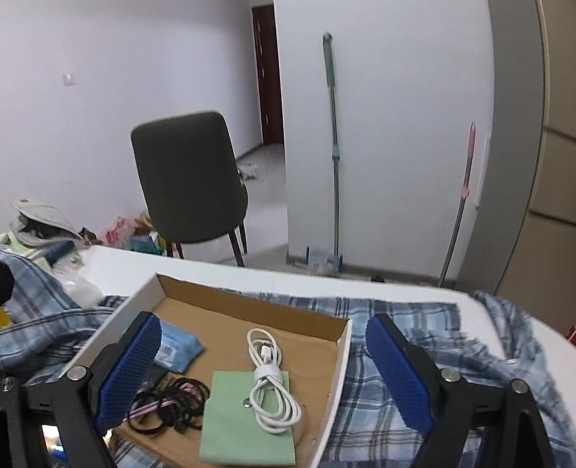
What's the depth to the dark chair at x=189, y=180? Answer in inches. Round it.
Approximately 39 in.

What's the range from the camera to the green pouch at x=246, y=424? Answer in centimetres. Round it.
It's about 18 cm away.

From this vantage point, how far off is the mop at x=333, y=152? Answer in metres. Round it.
Looks like 1.22 m.

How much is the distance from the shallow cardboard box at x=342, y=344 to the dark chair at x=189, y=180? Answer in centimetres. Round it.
About 90 cm apart.

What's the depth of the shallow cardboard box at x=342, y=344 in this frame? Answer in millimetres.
Depth: 250 mm.

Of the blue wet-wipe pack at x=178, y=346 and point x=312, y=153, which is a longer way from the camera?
It would be point x=312, y=153.

